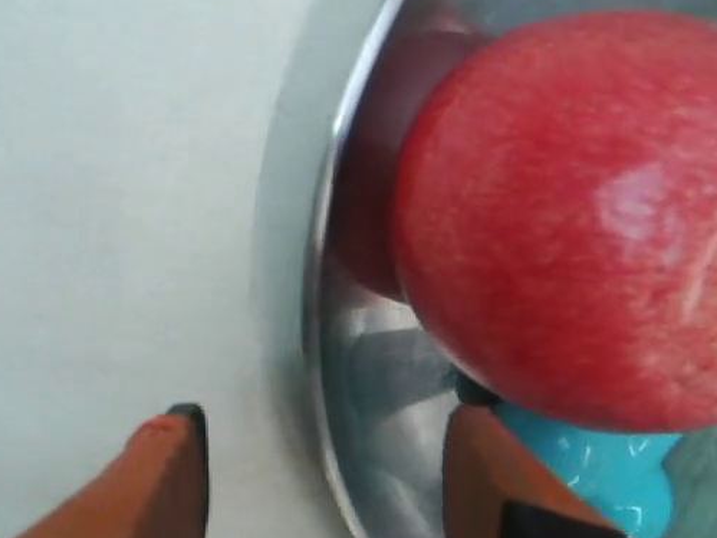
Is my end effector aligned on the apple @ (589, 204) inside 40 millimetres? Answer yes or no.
no
